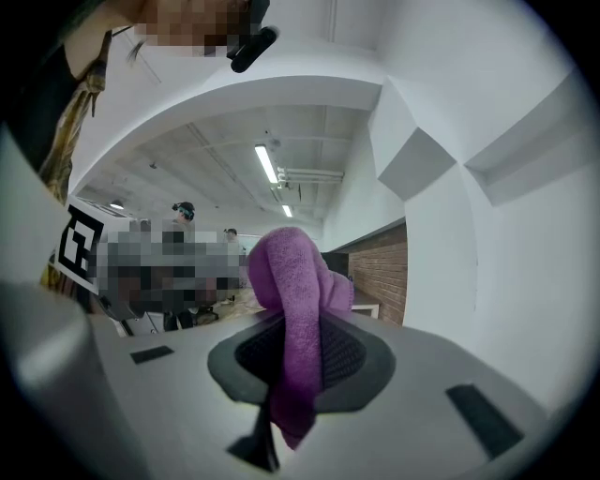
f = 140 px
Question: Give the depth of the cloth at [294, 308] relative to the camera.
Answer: about 0.09 m

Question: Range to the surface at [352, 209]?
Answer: about 2.10 m

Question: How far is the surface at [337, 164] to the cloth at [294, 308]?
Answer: about 3.24 m

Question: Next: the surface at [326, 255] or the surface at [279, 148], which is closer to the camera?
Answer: the surface at [326, 255]

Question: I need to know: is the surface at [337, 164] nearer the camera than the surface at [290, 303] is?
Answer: nope

